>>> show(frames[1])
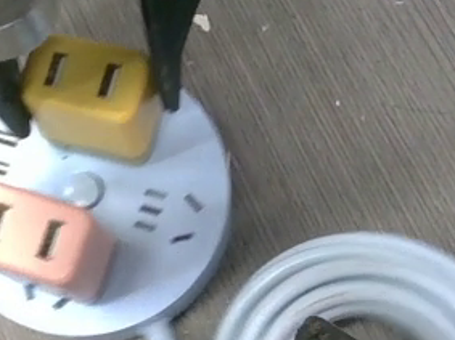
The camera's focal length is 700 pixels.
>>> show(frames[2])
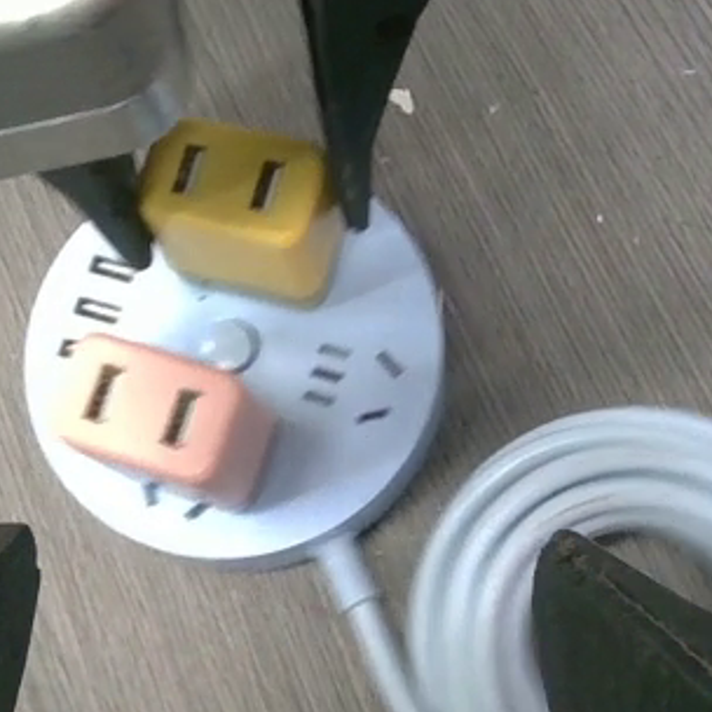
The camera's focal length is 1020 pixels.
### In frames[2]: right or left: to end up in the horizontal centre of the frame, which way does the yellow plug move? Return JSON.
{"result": "right"}

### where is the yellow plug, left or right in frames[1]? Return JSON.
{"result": "left"}

